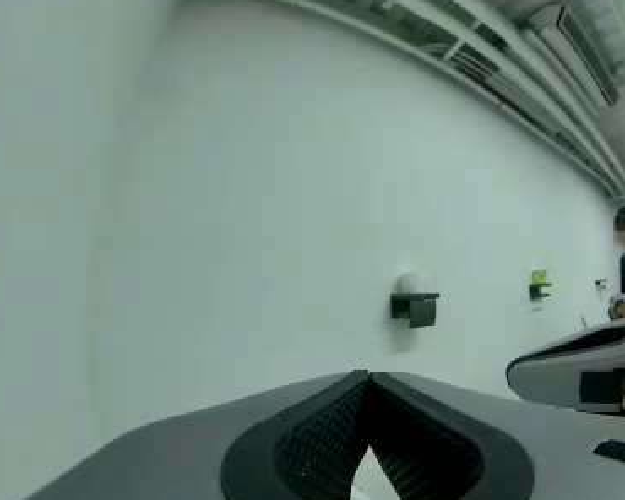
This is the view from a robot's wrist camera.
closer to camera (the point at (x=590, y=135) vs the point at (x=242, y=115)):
point at (x=242, y=115)
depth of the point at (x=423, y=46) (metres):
1.24
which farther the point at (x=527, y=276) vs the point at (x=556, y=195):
point at (x=556, y=195)
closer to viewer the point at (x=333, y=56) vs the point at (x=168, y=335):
point at (x=168, y=335)
